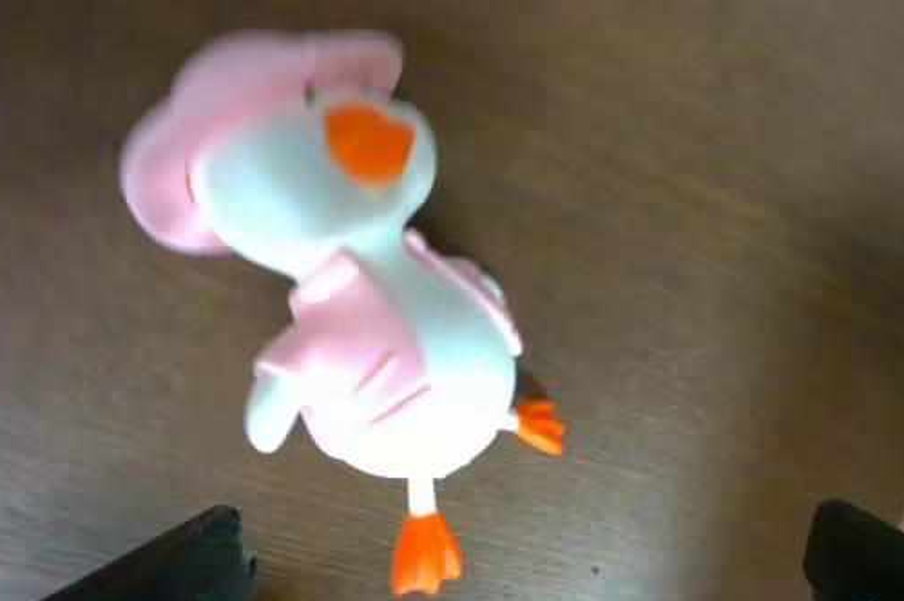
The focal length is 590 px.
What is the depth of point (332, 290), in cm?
12.6
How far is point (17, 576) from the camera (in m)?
0.16
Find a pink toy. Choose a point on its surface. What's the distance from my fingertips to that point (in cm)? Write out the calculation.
Where the fingertips would meet: at (528, 535), depth ≈ 9.5 cm
Pink toy: at (281, 156), depth ≈ 11.8 cm
Forward = object depth − fingertip depth = 11.8 − 9.5 = 2.3 cm
Right of the fingertips ≈ -5.0 cm
Down from the fingertips ≈ -6.8 cm
Distance = √(forward² + right² + down²) = √(2.3² + (-5.0)² + (-6.8)²) = 8.7 cm
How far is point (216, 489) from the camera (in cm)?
16.7
